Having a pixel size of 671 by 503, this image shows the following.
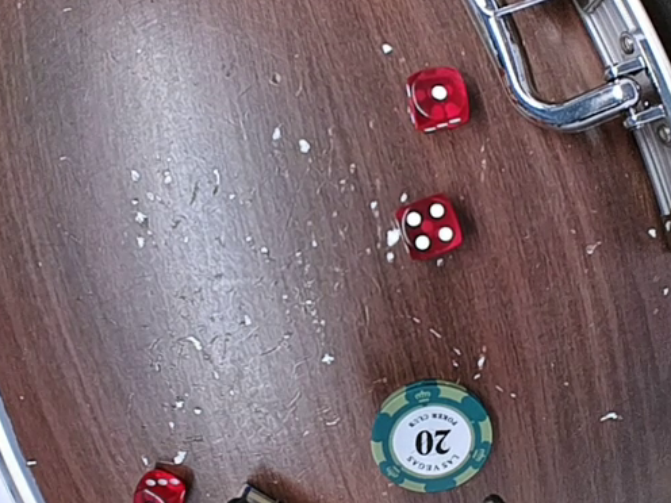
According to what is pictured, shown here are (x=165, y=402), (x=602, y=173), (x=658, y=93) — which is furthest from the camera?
(x=165, y=402)

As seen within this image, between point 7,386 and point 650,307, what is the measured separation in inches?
10.30

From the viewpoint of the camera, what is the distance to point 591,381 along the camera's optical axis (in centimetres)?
13.6

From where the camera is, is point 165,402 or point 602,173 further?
point 165,402

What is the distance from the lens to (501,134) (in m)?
0.136

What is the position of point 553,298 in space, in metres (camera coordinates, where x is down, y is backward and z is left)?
(0.015, -0.137, -0.071)

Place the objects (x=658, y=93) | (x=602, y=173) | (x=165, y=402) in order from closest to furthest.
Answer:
(x=658, y=93), (x=602, y=173), (x=165, y=402)

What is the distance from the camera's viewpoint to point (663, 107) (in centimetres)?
10.2

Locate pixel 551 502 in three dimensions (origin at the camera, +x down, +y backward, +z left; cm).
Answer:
(9.3, -14.0, -8.0)

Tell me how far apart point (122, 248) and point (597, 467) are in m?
0.191

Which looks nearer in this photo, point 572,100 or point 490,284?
point 572,100

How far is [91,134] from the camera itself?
0.152 meters

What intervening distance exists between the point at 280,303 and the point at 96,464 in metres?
0.110

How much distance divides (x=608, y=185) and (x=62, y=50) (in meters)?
0.210

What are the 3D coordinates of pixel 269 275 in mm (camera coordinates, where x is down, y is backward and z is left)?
(8, -147, 21)

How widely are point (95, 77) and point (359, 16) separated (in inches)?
3.93

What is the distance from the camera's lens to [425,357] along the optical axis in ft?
0.468

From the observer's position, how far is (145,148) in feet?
0.490

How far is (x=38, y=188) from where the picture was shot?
156 millimetres

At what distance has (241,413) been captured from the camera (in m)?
0.151

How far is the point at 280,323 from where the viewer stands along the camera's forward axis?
5.79 inches

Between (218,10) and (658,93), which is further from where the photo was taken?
(218,10)
